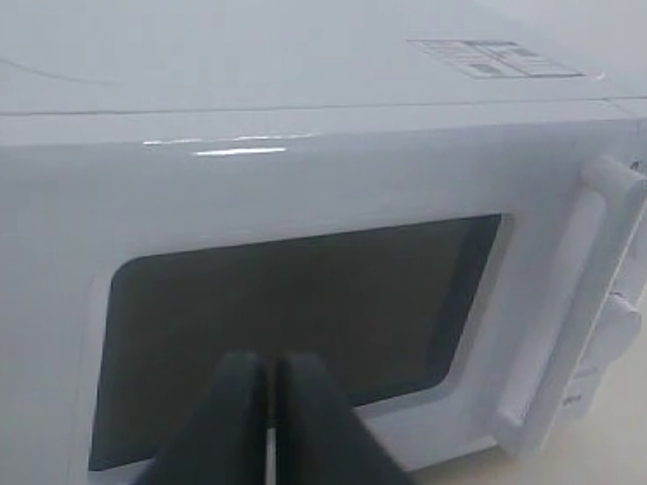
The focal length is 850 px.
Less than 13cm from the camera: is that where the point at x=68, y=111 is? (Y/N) N
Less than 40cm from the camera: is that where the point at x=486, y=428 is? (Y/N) N
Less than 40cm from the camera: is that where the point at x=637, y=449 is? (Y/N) N
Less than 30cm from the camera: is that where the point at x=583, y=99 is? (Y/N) N
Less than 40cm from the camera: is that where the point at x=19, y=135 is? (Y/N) Y
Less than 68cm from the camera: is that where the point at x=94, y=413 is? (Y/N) Y
